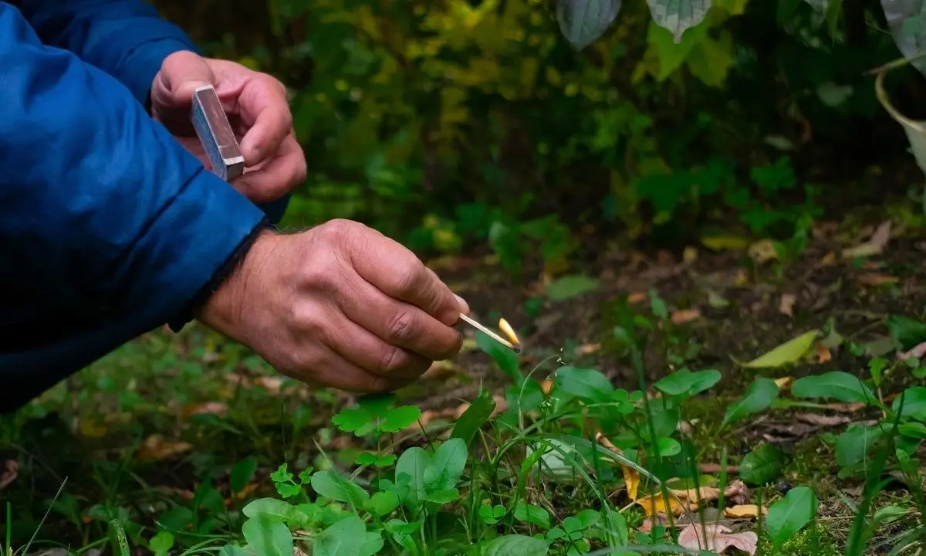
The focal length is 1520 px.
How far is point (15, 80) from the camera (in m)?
0.816
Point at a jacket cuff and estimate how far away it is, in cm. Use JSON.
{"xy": [218, 277], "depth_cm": 83.6}
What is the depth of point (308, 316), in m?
0.815
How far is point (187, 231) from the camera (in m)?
0.825
